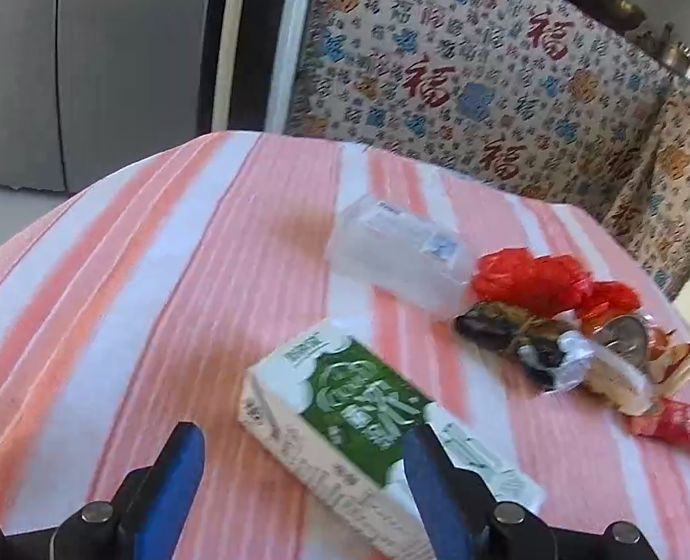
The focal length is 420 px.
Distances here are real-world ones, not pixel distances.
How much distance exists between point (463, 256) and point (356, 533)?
17.8 centimetres

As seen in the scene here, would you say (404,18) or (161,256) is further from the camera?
(404,18)

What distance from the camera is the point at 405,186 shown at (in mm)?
395

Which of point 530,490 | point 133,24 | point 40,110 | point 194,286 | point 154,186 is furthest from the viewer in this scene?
point 40,110

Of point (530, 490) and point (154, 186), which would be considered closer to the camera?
point (530, 490)

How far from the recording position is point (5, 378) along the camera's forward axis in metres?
0.146

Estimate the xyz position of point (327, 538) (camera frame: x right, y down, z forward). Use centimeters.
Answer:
(-0.5, 10.1, 14.3)

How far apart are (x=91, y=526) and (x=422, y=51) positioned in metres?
1.006

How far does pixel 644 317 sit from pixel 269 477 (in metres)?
0.262

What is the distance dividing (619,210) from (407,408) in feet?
3.796

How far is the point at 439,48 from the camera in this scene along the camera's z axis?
0.844 m

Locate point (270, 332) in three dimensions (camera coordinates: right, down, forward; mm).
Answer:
(-39, 27, 216)

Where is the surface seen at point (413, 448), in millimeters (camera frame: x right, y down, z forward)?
(19, 45, 107)

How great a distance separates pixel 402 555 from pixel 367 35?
96.6 centimetres

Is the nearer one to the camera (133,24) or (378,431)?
(378,431)

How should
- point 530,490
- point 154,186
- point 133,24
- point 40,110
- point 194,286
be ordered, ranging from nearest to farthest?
point 530,490 < point 194,286 < point 154,186 < point 133,24 < point 40,110

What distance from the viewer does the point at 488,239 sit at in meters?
0.359

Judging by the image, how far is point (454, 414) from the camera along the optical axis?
8.00 inches

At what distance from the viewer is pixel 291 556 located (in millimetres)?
135

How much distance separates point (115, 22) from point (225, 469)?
1.034 meters

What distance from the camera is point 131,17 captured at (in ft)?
2.440

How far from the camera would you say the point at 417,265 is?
0.248m

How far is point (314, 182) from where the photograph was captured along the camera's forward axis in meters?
0.355
